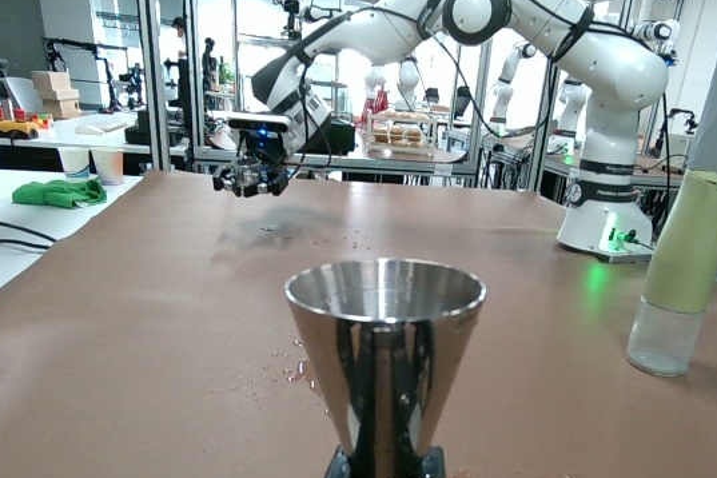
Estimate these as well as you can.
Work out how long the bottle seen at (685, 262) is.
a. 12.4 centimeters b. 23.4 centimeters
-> b.
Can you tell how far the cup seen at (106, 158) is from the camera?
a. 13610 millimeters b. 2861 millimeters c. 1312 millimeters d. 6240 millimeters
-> c.
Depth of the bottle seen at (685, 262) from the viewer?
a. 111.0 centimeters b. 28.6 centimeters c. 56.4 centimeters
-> c.
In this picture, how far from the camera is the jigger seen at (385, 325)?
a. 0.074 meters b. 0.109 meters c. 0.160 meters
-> b.
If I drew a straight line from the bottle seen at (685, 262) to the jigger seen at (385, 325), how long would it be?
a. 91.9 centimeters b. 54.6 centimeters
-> b.
